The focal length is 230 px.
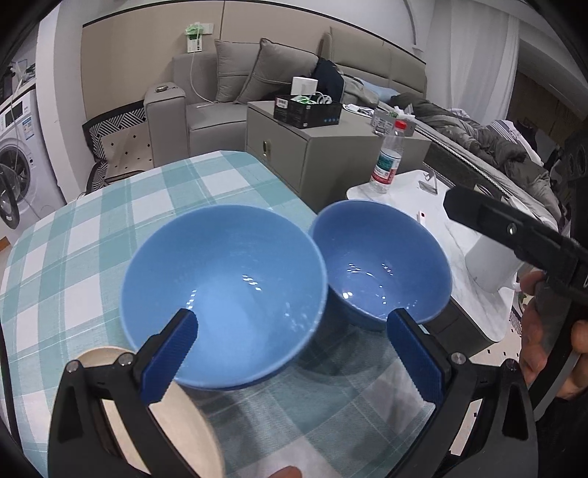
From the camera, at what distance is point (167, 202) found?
1.175ft

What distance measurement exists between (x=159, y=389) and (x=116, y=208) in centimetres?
41.2

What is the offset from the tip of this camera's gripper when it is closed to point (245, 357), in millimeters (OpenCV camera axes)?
(-44, 72, 61)

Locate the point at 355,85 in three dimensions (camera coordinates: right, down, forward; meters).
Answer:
(0.408, -1.019, 1.141)

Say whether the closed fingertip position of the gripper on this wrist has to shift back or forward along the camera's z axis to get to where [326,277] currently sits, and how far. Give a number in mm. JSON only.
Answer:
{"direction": "forward", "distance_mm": 37}

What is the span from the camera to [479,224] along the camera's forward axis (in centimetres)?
8.1

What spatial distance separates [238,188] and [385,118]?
0.610 metres

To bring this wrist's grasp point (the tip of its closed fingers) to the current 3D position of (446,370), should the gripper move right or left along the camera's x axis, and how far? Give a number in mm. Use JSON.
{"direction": "right", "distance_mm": 55}

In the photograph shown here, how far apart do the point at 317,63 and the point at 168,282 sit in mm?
1531

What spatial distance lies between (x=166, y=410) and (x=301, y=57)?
1.551 meters

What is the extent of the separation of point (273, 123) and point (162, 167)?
0.378 meters

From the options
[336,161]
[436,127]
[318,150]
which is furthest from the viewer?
[436,127]

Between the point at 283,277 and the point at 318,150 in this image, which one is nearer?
the point at 283,277

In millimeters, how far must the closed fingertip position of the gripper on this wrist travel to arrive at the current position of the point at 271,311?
96

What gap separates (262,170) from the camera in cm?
46.2

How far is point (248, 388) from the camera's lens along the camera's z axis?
0.187m

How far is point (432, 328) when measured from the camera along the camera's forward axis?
46.1 centimetres

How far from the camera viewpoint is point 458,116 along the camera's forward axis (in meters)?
1.195

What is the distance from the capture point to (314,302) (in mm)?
169

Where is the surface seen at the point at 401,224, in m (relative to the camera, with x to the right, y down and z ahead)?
(0.145, -0.026, 0.273)

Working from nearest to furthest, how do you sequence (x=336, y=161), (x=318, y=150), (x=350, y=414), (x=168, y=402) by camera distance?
(x=168, y=402), (x=350, y=414), (x=318, y=150), (x=336, y=161)

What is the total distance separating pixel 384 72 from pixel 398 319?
2.731 meters

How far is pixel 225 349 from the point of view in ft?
0.640

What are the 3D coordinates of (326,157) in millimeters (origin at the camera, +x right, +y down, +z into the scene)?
(95, -242, 596)

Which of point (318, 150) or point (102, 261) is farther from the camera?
point (318, 150)

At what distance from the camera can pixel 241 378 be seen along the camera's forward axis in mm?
114

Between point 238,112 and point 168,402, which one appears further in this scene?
point 238,112
